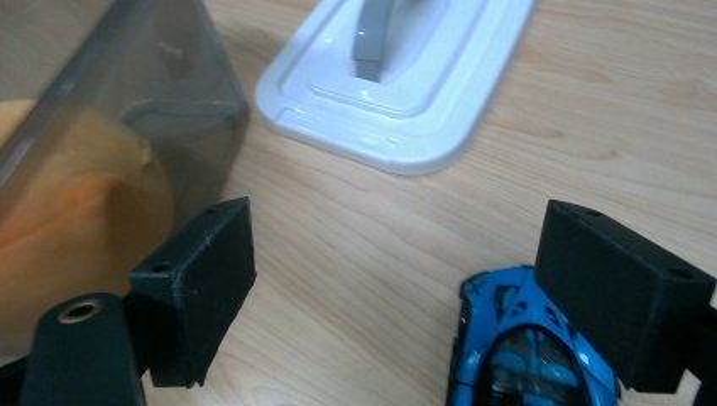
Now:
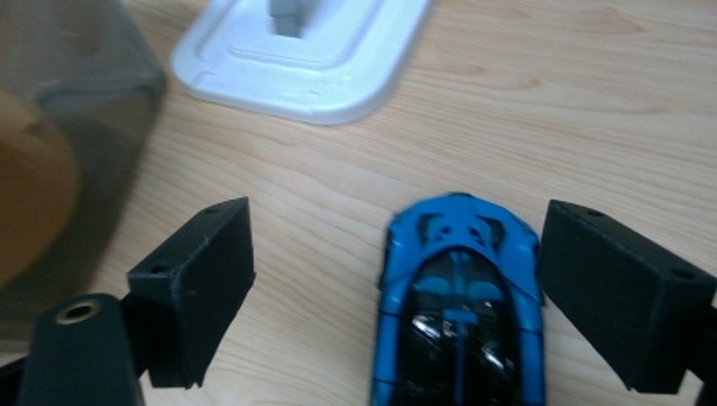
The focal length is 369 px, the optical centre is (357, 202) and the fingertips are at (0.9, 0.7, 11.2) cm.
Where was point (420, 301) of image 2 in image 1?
[494, 376]
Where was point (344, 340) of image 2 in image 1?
[412, 396]
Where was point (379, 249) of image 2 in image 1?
[451, 310]
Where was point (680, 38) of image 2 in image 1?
out of view
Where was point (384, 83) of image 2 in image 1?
[461, 140]
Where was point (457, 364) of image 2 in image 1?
out of view
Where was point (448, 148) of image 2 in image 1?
[522, 212]
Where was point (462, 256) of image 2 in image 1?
[538, 335]
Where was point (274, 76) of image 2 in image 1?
[353, 120]
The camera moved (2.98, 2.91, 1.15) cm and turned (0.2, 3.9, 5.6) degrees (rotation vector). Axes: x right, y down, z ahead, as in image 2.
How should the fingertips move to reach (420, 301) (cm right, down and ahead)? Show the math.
In image 1: (494, 376)
Lens distortion: small
Corrected for the turn = (494, 376) rotated by (-0.2, -3.9, -5.6) degrees = (482, 361)
Shift in x = 482 - 420 = 62 px
Pixels from centre = 482 - 357 = 125 px
Depth = (focal length · move right - pixels from centre · move ahead) / shift = (369 · 2.98 - 125 · 1.15) / 62 = (1099.62 - 143.75) / 62 = 955.87 / 62 = 15.4 cm
Right of the camera = (x - centre x) · depth / focal length = (420 - 357) · 15.4 / 369 = 2.6 cm
Down from the camera = (y - centre y) · depth / focal length = (301 - 202) · 15.4 / 369 = 4.1 cm
Offset = (right, down, depth) - fingertips = (2.6, 4.1, 15.4) - (0.9, 0.7, 11.2) = (1.7, 3.4, 4.2) cm
Is that point where the fingertips would close? no
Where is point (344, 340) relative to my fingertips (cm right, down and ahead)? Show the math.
In image 1: (412, 396)
Lens distortion: small
Corrected for the turn = (412, 396) rotated by (-0.2, -3.9, -5.6) degrees = (405, 391)
Shift in x = 405 - 344 = 61 px
Pixels from centre = 405 - 357 = 48 px
Depth = (focal length · move right - pixels from centre · move ahead) / shift = (369 · 2.98 - 48 · 1.15) / 61 = (1099.62 - 55.2) / 61 = 1044.42 / 61 = 17.1 cm
Right of the camera = (x - centre x) · depth / focal length = (344 - 357) · 17.1 / 369 = -0.6 cm
Down from the camera = (y - centre y) · depth / focal length = (340 - 202) · 17.1 / 369 = 6.4 cm
Offset = (right, down, depth) - fingertips = (-0.6, 6.4, 17.1) - (0.9, 0.7, 11.2) = (-1.5, 5.7, 5.9) cm
Is that point where the fingertips would close? no
